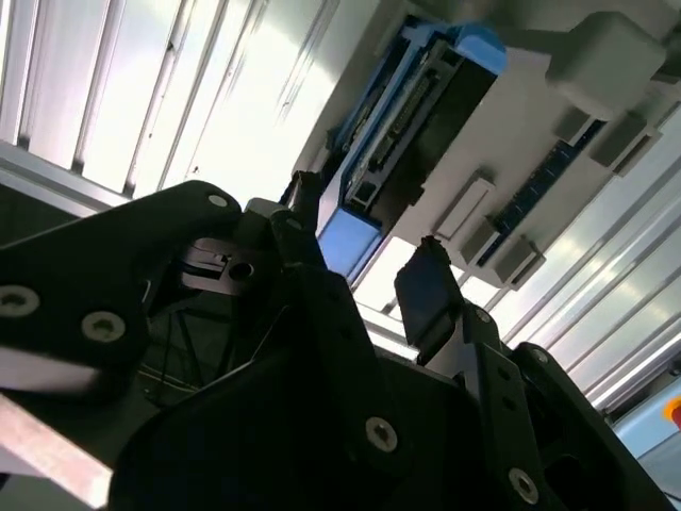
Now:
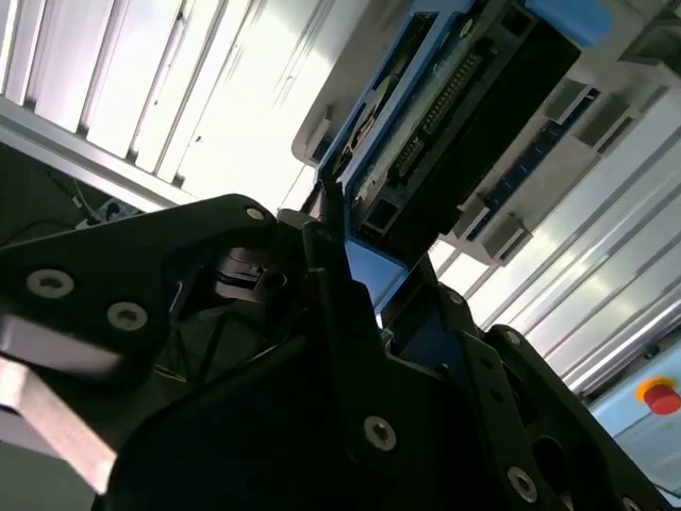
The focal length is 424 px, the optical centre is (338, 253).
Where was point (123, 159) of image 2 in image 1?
[120, 193]
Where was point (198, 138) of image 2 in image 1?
[195, 169]
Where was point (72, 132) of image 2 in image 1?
[67, 169]
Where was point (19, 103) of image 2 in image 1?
[13, 143]
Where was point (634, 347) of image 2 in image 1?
[660, 362]
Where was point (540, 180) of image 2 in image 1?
[552, 200]
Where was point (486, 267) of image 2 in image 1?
[498, 290]
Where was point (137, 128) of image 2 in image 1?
[133, 161]
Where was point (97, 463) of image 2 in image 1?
on the gripper
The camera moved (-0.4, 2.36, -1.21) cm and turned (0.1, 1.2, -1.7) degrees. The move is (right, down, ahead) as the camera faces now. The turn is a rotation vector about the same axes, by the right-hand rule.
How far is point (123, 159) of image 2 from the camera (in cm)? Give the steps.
Match in image 1: (120, 193)
Lens distortion: small
Corrected for the turn = (120, 193) rotated by (-0.1, -1.2, 1.7) degrees = (111, 186)
Parallax in y = 186 − 159 = 27 px
Pixels from centre = 186 − 253 = -67 px
Depth = (focal length × move down − pixels from centre × move ahead) ÷ parallax = (424 × 2.36 − (-67) × (-1.21)) ÷ 27 = (1000.64 − 81.07) ÷ 27 = 919.57 ÷ 27 = 34.1 cm
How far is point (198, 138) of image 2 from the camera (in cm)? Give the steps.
Match in image 1: (195, 169)
Lens distortion: small
Corrected for the turn = (195, 169) rotated by (-0.1, -1.2, 1.7) degrees = (188, 165)
Parallax in y = 165 − 138 = 27 px
Pixels from centre = 165 − 253 = -88 px
Depth = (focal length × move down − pixels from centre × move ahead) ÷ parallax = (424 × 2.36 − (-88) × (-1.21)) ÷ 27 = (1000.64 − 106.48) ÷ 27 = 894.16 ÷ 27 = 33.1 cm
